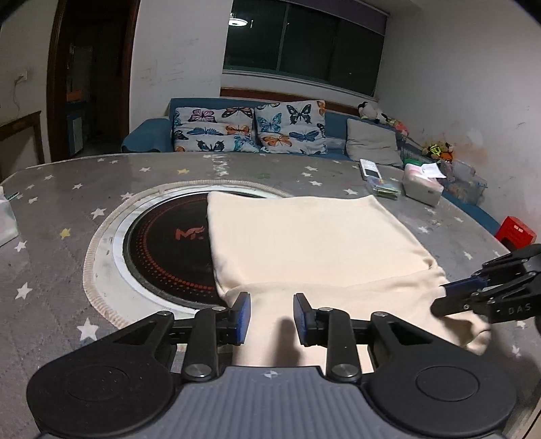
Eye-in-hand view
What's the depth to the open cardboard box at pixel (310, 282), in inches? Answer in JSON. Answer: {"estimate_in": null}
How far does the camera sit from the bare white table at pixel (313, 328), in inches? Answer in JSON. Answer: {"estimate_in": null}
From this vantage point, how far off is the cream garment at pixel (314, 243), in inches? Answer in JSON. Answer: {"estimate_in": 11.6}
How far away from the viewer does the grey star-patterned table at pixel (67, 269) sit, in inches? Answer in JSON. Answer: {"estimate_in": 7.8}
